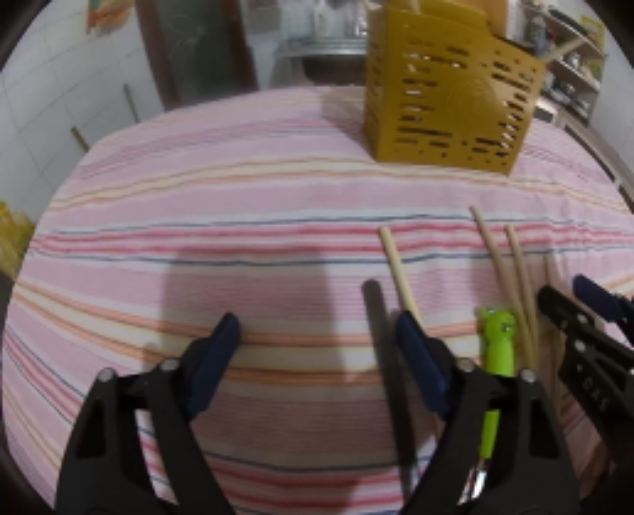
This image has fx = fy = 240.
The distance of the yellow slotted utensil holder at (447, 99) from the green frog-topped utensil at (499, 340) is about 16.7 cm.
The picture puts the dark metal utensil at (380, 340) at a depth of 10.9 cm.
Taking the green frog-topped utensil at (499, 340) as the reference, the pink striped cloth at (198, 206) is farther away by 7.4 cm.
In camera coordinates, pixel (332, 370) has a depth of 10.2 cm.
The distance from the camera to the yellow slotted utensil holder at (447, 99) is 13.9 cm.
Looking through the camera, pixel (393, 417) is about 8.7 cm away.
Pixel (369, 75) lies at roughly 17.4 cm from the camera.
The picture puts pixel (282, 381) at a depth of 10.0 cm.
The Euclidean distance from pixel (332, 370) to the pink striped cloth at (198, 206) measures 14.6 cm.
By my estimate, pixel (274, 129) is 22.5 cm from the camera.
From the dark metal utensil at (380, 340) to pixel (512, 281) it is 9.6 cm.
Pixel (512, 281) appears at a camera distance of 11.7 cm.
